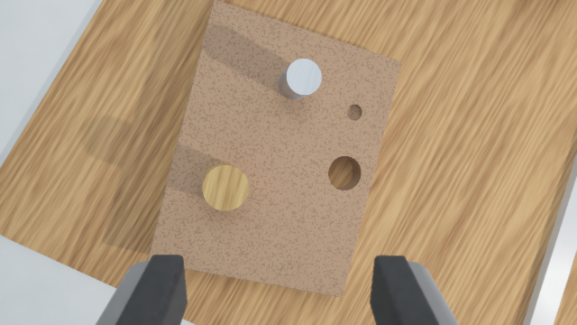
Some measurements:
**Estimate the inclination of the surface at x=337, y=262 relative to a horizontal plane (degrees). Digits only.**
0

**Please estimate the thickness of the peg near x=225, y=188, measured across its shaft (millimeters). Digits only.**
18

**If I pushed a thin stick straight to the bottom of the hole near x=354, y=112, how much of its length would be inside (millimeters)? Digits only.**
3

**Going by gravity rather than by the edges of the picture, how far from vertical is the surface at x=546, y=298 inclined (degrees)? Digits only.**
90

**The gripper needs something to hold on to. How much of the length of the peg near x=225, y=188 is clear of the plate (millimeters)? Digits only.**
16

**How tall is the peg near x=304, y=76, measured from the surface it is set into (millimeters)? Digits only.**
19

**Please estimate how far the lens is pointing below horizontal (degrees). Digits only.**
78

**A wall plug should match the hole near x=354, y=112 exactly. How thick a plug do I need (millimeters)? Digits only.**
8

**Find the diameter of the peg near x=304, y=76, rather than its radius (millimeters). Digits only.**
15

